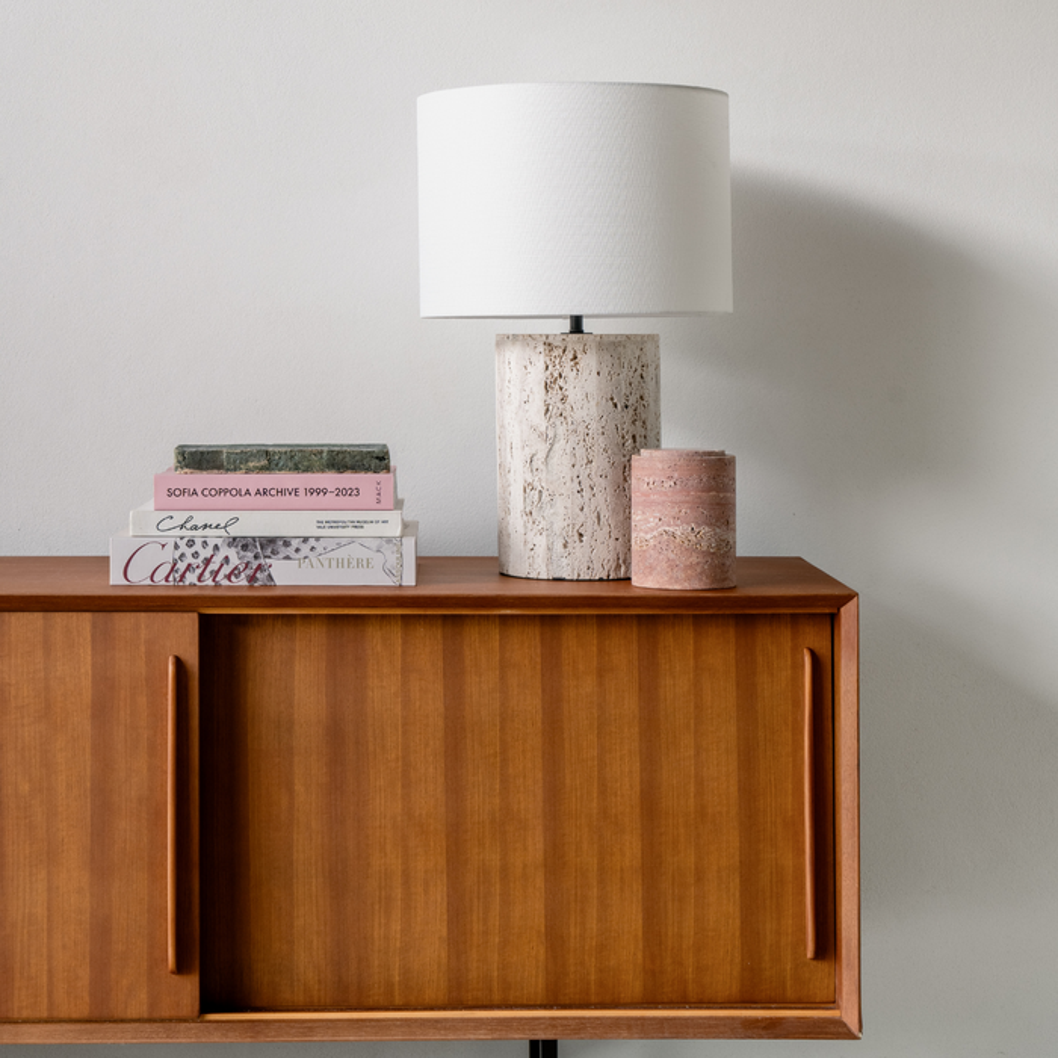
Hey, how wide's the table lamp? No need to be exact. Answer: About 33 cm.
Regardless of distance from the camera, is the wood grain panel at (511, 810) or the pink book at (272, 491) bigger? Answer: The wood grain panel.
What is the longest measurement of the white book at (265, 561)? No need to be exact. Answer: About 33 cm.
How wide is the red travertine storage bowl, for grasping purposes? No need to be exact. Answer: About 11 cm.
